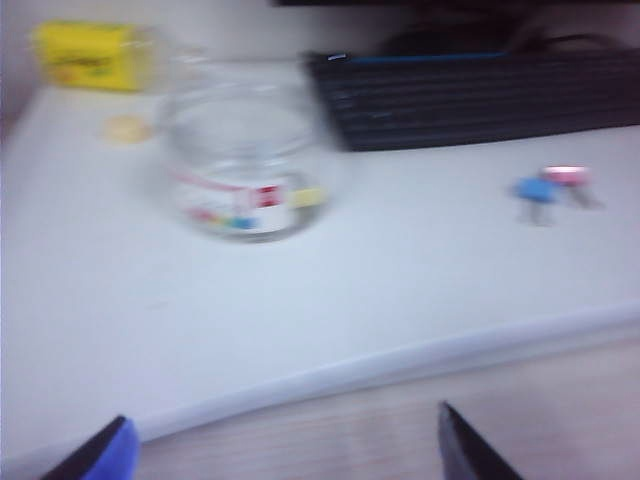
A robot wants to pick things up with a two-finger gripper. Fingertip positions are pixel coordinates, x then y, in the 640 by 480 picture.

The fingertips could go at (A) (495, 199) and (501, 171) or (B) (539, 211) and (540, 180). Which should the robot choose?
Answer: B

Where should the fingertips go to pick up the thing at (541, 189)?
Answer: [[502, 184], [569, 204]]

